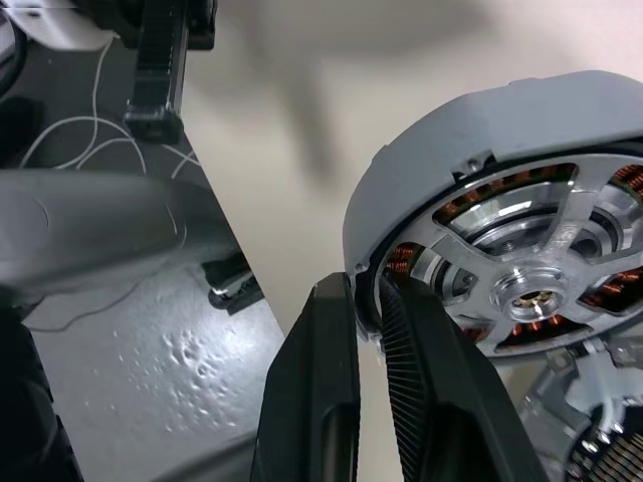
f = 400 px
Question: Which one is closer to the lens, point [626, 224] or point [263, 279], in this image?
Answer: point [626, 224]

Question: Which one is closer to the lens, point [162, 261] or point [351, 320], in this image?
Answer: point [351, 320]

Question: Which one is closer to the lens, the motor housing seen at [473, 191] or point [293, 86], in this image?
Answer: the motor housing seen at [473, 191]

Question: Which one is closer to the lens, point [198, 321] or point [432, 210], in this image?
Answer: point [432, 210]

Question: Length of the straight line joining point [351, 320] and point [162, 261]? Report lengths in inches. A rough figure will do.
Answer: 13 inches

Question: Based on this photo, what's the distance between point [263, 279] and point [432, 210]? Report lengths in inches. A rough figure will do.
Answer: 4 inches

